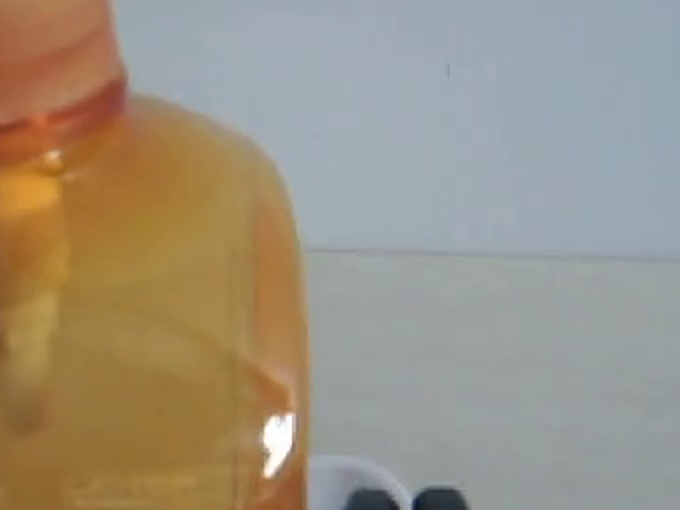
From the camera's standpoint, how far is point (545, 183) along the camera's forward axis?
484 mm

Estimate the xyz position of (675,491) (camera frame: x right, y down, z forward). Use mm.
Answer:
(129, 91, 369)

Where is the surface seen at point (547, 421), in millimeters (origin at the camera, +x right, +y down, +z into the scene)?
(87, 70, 405)

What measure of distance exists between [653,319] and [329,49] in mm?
200

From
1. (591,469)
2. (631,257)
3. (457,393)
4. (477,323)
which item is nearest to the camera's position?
(591,469)

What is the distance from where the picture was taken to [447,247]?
0.512 m

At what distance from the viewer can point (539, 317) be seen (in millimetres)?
471

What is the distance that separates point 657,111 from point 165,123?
0.230m

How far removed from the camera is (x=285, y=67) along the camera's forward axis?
1.482 feet

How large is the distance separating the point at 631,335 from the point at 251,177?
19.7cm

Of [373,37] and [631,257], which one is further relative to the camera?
[631,257]

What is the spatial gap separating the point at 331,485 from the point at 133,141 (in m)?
0.186

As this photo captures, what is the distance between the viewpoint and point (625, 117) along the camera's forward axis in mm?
459

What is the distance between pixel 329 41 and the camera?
1.452ft

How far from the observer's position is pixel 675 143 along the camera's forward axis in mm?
467

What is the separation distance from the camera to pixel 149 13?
44.0cm

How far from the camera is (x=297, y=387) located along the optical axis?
41.3 cm

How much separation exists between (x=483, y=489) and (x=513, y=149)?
176mm

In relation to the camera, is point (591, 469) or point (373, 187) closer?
point (591, 469)

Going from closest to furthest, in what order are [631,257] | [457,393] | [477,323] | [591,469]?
[591,469] → [457,393] → [477,323] → [631,257]

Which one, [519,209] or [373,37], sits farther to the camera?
[519,209]

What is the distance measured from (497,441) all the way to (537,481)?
0.085 ft

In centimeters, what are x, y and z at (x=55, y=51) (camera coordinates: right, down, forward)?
(-12.0, -8.6, 43.6)
